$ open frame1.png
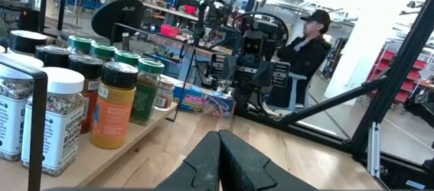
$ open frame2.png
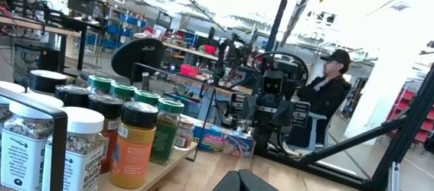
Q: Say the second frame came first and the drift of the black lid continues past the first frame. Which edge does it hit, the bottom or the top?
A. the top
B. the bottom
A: A
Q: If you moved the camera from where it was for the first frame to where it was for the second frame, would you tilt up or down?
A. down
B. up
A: B
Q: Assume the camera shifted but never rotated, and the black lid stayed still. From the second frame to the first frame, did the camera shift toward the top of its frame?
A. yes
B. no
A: B
